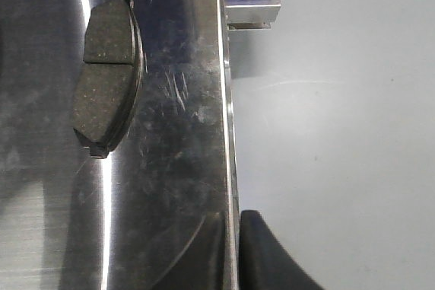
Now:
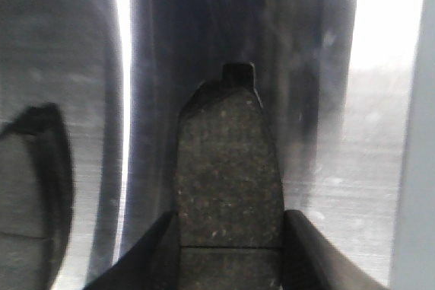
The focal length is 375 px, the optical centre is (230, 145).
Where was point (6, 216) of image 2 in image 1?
out of view
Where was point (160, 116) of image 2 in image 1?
[56, 1]
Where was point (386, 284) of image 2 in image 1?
[223, 91]
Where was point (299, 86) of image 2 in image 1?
out of view
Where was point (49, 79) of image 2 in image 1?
out of view
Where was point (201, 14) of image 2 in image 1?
out of view
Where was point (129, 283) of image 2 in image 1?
on the gripper
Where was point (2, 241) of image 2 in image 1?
out of view
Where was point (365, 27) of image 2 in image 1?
out of view
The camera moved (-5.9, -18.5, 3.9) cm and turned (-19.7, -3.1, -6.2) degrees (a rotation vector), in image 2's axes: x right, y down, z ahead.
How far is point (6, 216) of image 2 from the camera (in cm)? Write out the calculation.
Same point in image 1: out of view, so can't triangulate
Depth ≈ 18.5 cm
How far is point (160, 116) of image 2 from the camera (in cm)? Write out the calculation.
Same point in image 1: (56, 1)
Lens distortion: small
Without the rotation = (56, 1) rotated by (19.7, 3.1, 6.2) degrees = (70, -194)
Shift in y = -194 − 116 = -310 px
Pixels from centre = -194 − 145 = -339 px
Depth = (focal length × move down − pixels from centre × move ahead) ÷ shift = (375 × (-18.5) − (-339) × 3.9) ÷ (-310) = (-6937.5 − (-1322.1)) ÷ (-310) = -5615.4 ÷ (-310) = 18.1 cm
